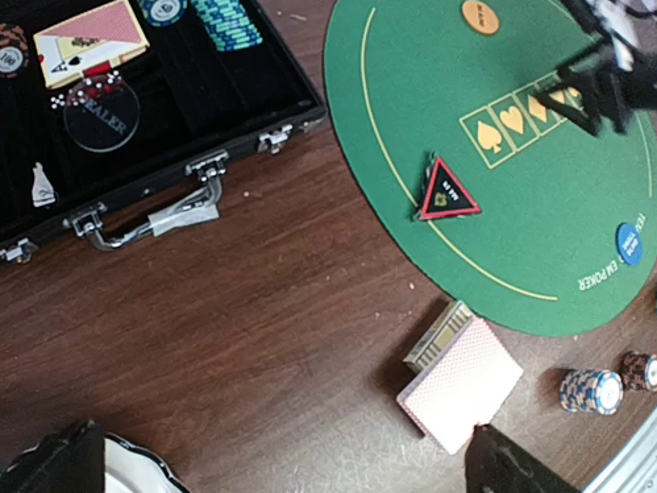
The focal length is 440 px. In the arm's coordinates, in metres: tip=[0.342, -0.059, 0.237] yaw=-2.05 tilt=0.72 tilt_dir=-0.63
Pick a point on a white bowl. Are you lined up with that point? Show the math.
White bowl: pixel (141, 492)
Spot straight below the gripper: (240, 384)
Offset right in the picture ≈ -0.062 m
Offset up in the picture ≈ -0.066 m
Picture right, in the arm's axes = (cos(yaw), sin(yaw)) = (cos(-2.05), sin(-2.05)) = (-0.461, -0.887)
Picture up, in the arm's axes = (-sin(yaw), cos(yaw)) = (0.887, -0.461)
Move = offset right × picture right + offset up × picture up = -0.062 × (-0.461, -0.887) + (-0.066) × (0.887, -0.461) = (-0.030, 0.085) m
Goal = tip + move = (0.342, -0.059) + (-0.030, 0.085) = (0.312, 0.026) m
Distance to move = √((-0.030)² + 0.085²) = 0.090 m
Lined up (within 0.02 m)? 0.090 ≥ 0.02, so no
